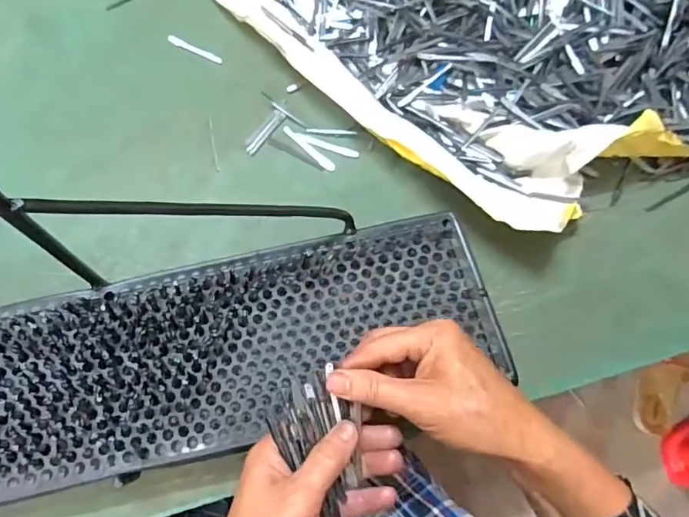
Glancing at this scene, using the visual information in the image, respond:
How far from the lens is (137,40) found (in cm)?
53.4

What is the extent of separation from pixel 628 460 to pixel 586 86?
86.3 cm

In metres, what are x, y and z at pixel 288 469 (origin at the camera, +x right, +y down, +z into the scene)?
(-0.037, 0.132, 0.315)

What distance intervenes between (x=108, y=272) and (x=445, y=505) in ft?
1.198

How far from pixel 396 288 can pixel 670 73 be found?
1.218 feet

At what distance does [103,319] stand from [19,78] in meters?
0.318

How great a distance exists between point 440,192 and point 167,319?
29.3 cm

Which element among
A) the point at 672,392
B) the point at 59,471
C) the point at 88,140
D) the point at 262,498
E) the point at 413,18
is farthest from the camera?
the point at 672,392

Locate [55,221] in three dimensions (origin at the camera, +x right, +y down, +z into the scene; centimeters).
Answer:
(-27.3, -3.5, 43.1)

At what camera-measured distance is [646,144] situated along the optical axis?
502 mm

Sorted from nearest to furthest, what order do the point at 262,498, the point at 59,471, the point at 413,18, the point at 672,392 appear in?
the point at 262,498 → the point at 59,471 → the point at 413,18 → the point at 672,392

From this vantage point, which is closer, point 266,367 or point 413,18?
point 266,367

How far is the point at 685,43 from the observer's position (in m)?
0.546

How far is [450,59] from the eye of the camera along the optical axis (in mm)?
531

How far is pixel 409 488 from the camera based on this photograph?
45.5cm

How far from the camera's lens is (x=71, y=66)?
0.509m

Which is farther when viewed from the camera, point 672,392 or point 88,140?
point 672,392

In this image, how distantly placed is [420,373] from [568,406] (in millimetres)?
900

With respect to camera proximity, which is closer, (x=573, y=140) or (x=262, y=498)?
(x=262, y=498)

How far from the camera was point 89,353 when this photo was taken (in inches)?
14.27

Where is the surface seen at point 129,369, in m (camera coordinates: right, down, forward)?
(-0.167, 0.086, 0.366)

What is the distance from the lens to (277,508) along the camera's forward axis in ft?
0.943

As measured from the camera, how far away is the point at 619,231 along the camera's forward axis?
1.779ft
